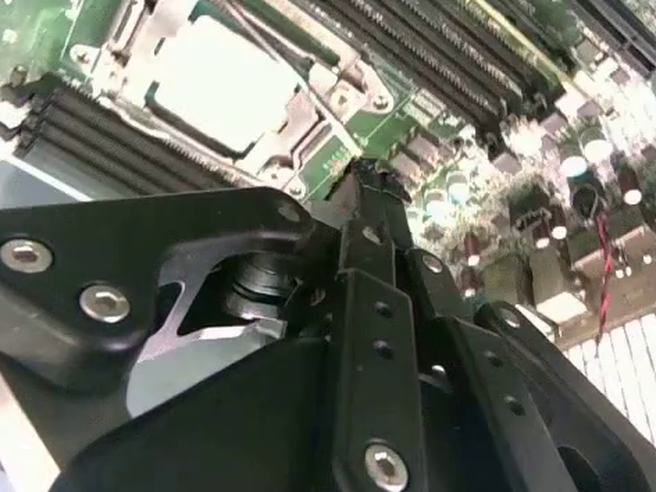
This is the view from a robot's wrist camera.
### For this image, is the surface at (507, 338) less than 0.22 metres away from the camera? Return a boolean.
True

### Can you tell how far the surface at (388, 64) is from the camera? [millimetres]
Approx. 182 millimetres

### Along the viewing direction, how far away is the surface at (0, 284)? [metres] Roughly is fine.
Approx. 0.07 metres

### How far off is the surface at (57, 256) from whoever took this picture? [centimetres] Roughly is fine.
Approx. 7 centimetres

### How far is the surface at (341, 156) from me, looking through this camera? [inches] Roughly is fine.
Approx. 8 inches

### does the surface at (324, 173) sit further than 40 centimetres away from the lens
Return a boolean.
False

